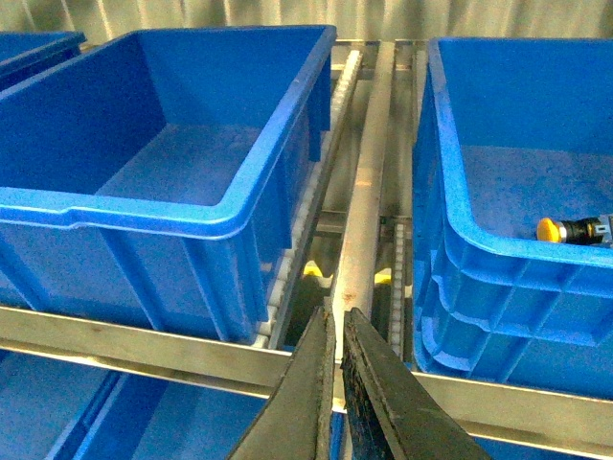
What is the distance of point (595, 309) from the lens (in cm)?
23.2

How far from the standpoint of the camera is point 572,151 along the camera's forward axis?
60.0cm

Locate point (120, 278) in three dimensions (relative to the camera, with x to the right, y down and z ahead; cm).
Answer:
(-15.3, 3.8, 31.3)

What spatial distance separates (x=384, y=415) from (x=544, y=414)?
30.2 cm

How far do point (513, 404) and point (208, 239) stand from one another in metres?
0.260

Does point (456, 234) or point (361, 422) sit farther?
point (456, 234)

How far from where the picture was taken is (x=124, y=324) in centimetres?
36.8

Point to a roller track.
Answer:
[398,278]

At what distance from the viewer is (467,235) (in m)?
0.221

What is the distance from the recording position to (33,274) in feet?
1.102

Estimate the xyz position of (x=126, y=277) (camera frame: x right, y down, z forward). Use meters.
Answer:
(-0.136, 0.034, 0.288)

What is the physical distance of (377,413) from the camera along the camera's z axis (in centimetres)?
6.8

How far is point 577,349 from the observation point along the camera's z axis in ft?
0.846

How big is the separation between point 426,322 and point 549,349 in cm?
9.2

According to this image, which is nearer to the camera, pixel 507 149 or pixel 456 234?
pixel 456 234

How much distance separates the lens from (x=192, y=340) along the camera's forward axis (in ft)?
1.124

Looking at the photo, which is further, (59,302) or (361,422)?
(59,302)

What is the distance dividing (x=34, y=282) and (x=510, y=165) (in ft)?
2.064
